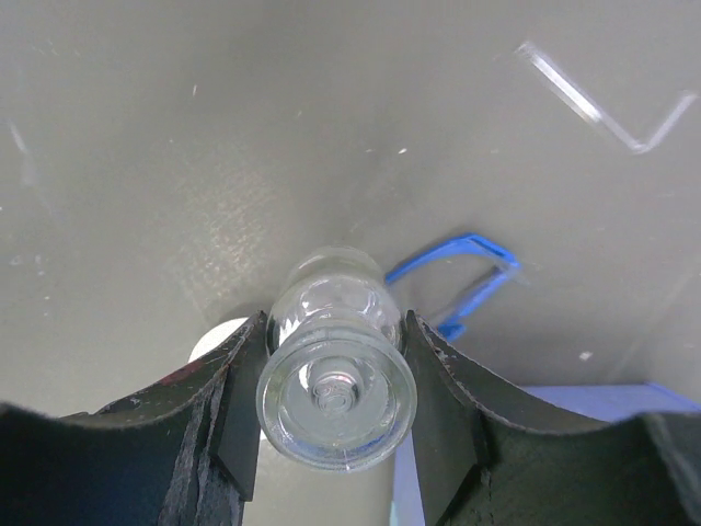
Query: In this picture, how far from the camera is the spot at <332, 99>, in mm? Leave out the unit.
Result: 224
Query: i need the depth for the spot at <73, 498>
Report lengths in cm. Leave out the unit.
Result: 4.2
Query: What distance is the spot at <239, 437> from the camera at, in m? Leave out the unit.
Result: 0.093
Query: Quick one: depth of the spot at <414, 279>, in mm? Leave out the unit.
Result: 244
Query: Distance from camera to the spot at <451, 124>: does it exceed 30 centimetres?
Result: Nope
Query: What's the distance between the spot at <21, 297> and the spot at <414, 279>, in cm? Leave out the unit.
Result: 21.1
